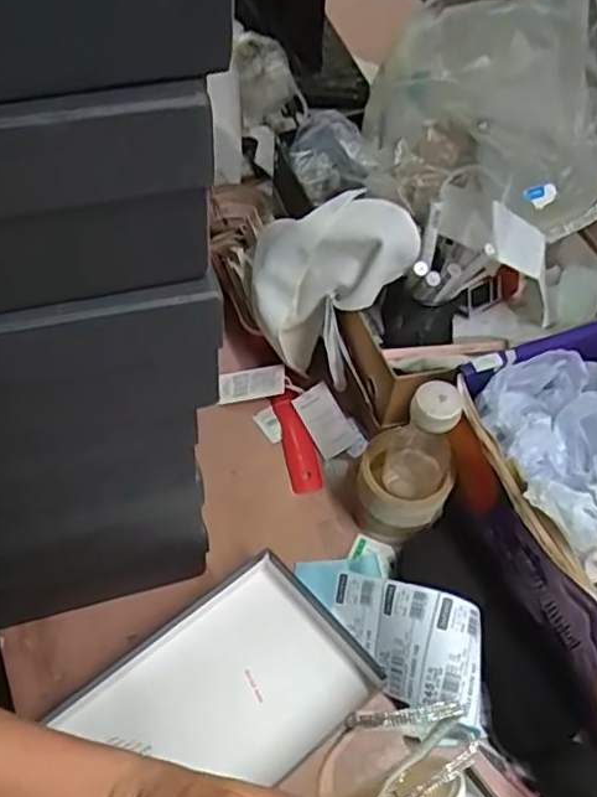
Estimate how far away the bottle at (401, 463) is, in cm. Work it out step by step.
Endpoints: (448, 382), (374, 539)
Real size ≈ 15.8 cm
Size in the image = √((448 - 374)² + (539 - 382)²) = 174 px
Focal length ≈ 710 px
Distance = focal length · real size / size in the image = 710 · 15.8 / 174 = 64.5 cm
